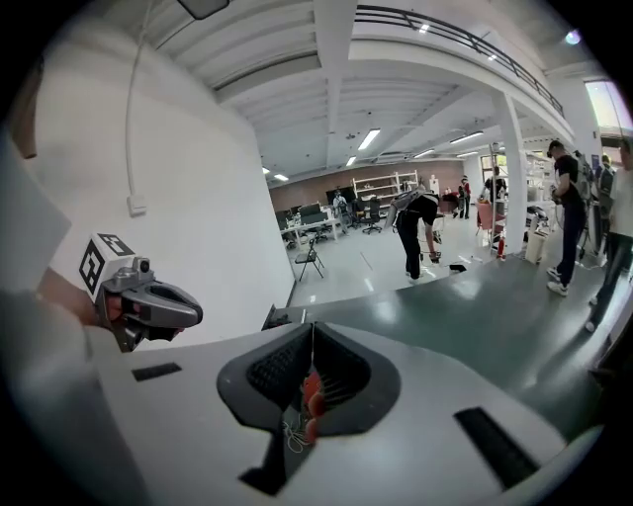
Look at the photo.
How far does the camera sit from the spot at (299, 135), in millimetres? It's 2728 mm away.
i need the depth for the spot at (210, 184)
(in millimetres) Roughly 1003 mm from the viewpoint.
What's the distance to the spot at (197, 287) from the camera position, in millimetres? 769 mm from the camera.
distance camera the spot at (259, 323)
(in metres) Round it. 1.34 m.
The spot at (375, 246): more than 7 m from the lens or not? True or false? false
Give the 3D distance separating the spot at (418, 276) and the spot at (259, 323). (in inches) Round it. About 86 in apart.
